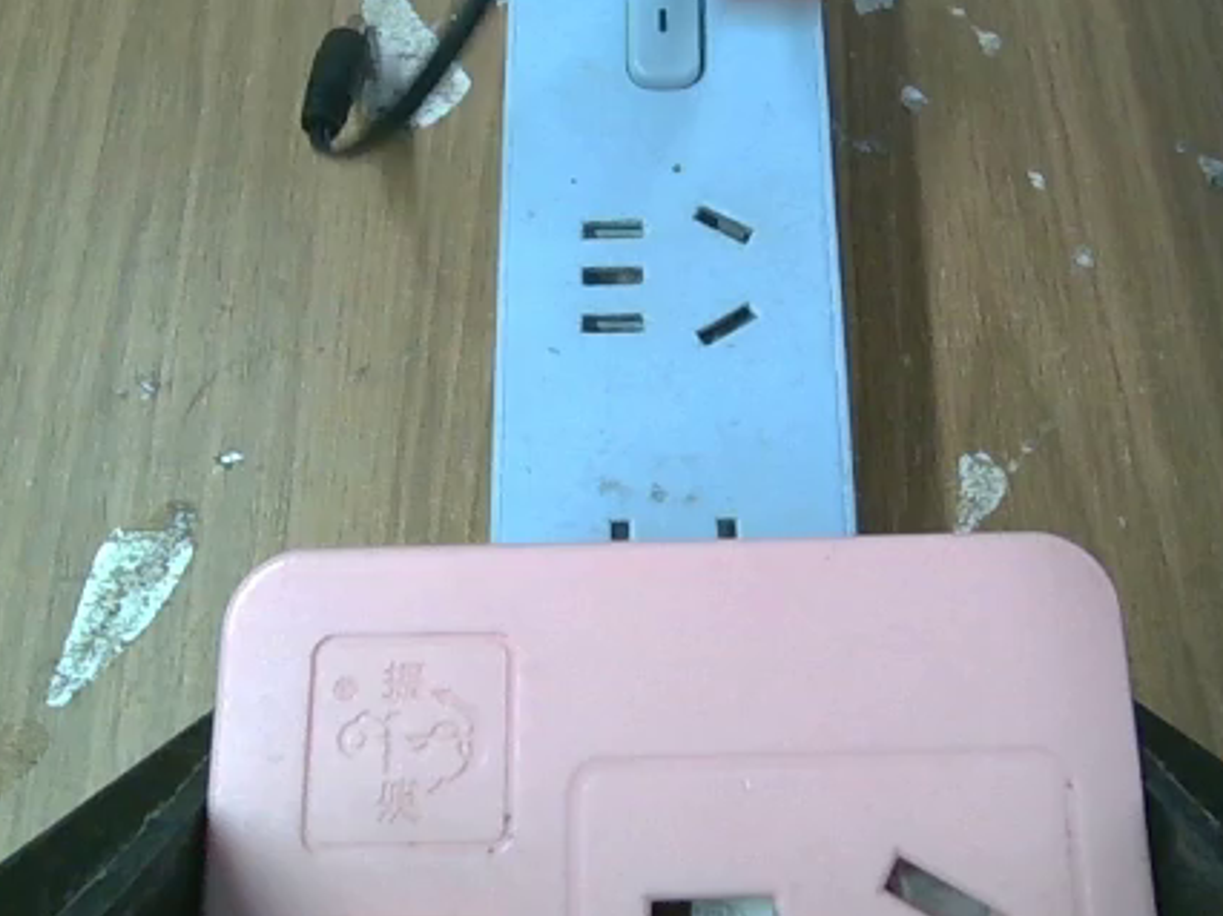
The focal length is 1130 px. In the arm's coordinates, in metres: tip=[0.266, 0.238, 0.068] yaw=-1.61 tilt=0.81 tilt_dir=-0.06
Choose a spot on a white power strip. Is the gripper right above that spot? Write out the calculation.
White power strip: pixel (673, 366)
Spot straight below the gripper: (679, 749)
Error right in the picture ~ -0.001 m
Error up in the picture ~ 0.045 m
Picture right, in the arm's axes = (cos(yaw), sin(yaw)) = (cos(-1.61), sin(-1.61)) = (-0.039, -0.999)
Picture up, in the arm's axes = (-sin(yaw), cos(yaw)) = (0.999, -0.039)
Move = error right * picture right + error up * picture up = -0.001 * (-0.039, -0.999) + 0.045 * (0.999, -0.039) = (0.045, -0.001) m
Goal = tip + move = (0.266, 0.238) + (0.045, -0.001) = (0.311, 0.237) m
Length of the move = sqrt(0.045**2 + (-0.001)**2) = 0.045 m
Lined up (within 0.02 m)? 0.045 >= 0.02, so no
